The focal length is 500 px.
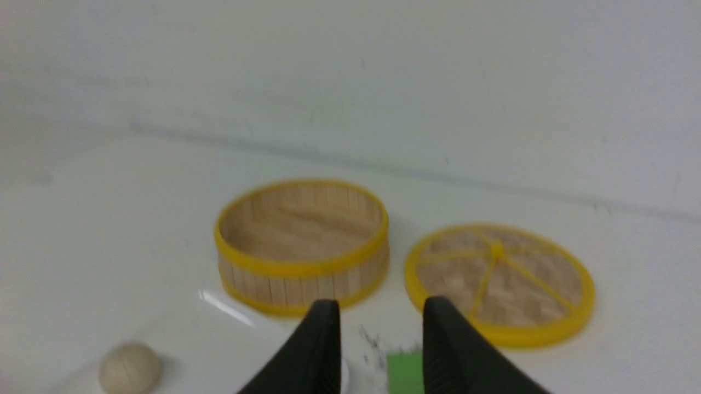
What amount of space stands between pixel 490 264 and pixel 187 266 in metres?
0.390

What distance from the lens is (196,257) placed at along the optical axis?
67.6 cm

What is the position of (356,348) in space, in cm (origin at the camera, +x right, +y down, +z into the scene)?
(-0.5, 15.0, 52.1)

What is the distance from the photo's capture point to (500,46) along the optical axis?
29.01 inches

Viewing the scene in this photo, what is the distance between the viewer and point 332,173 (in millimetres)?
917

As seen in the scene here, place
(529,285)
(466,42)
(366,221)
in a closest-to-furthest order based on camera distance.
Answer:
(529,285)
(366,221)
(466,42)

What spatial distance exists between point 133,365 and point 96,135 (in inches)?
31.87

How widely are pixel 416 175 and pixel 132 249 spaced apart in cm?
47.9

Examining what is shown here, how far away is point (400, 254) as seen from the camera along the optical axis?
26.60 inches

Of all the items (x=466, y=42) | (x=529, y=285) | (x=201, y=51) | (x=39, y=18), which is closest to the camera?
(x=529, y=285)

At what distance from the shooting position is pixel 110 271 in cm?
65.2

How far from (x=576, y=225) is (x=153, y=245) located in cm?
61.6

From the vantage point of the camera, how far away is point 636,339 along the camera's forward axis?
0.527 m

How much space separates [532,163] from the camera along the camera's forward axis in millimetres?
805

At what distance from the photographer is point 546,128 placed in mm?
770

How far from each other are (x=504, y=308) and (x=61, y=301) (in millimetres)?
518

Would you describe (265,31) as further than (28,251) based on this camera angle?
Yes

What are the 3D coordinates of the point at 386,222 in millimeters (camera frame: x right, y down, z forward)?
(32, 21, 620)

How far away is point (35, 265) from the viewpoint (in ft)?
2.191

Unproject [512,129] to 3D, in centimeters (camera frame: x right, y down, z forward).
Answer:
(24.1, -12.1, 79.0)

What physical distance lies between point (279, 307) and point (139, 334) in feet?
0.494

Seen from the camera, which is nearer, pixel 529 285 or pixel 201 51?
pixel 529 285
